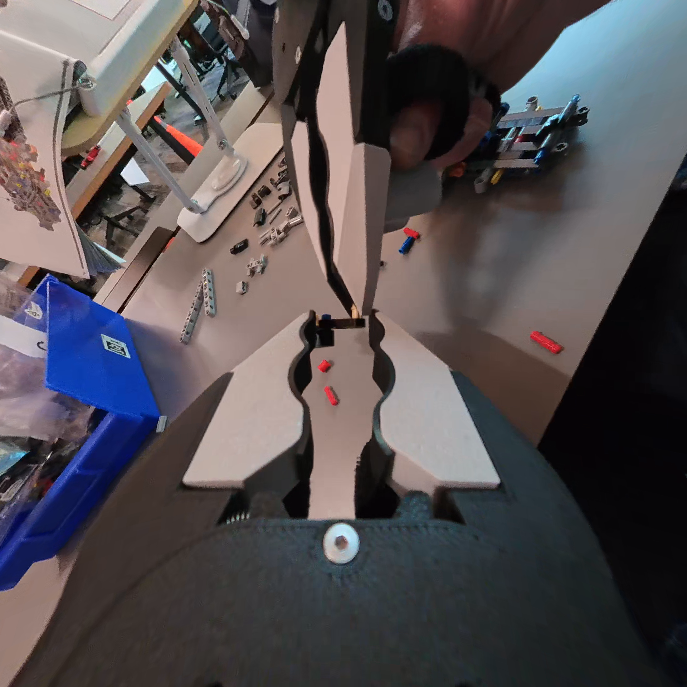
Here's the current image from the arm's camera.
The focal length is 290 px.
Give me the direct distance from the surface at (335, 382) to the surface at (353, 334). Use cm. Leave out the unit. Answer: 4.0
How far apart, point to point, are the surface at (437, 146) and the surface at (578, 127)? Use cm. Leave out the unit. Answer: 15.1
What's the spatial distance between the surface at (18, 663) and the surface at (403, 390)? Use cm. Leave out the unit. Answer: 46.8
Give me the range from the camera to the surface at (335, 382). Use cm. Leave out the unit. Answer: 21.7
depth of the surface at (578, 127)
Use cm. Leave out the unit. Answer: 19.8
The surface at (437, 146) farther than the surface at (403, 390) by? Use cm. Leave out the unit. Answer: 4.2
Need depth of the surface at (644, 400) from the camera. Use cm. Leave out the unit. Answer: 17.1
